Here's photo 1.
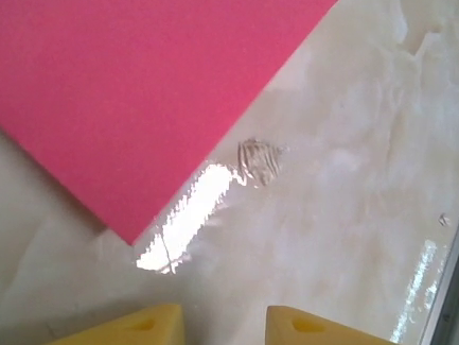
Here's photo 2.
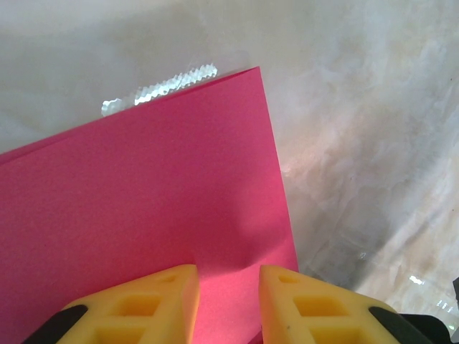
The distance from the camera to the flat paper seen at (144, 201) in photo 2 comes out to 8 cm.
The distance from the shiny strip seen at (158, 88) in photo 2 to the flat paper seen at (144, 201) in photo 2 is 3 cm.
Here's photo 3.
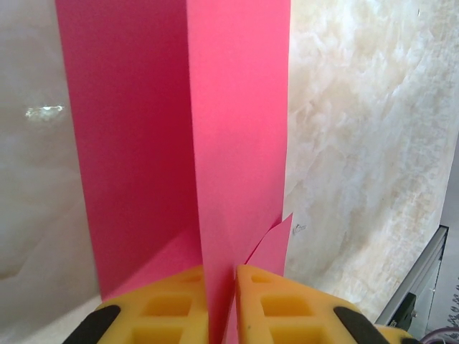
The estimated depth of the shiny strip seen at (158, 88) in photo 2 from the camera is 7 cm.
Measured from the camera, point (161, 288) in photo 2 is 7 cm away.
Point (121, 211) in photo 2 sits 7 cm from the camera.
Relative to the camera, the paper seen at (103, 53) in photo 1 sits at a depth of 9 cm.
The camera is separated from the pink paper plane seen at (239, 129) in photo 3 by 11 cm.
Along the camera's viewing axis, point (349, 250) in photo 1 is 14 cm out.
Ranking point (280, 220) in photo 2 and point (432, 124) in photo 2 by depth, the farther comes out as point (432, 124) in photo 2.
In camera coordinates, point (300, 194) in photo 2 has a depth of 11 cm.
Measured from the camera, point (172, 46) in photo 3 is 8 cm away.
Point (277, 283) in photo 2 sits 7 cm from the camera.
